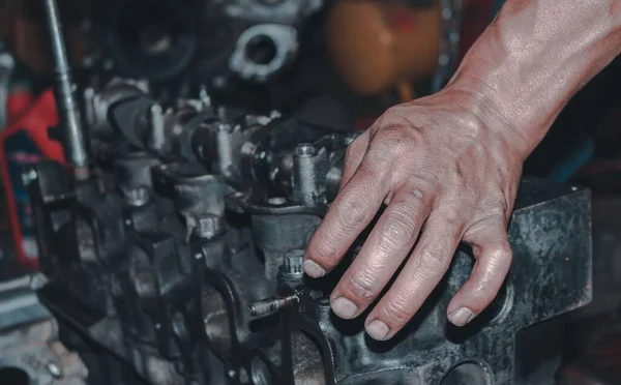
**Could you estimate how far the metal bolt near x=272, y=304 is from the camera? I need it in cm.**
Looks like 84.0 cm.

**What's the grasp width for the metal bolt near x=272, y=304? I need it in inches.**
Something like 0.4 in.

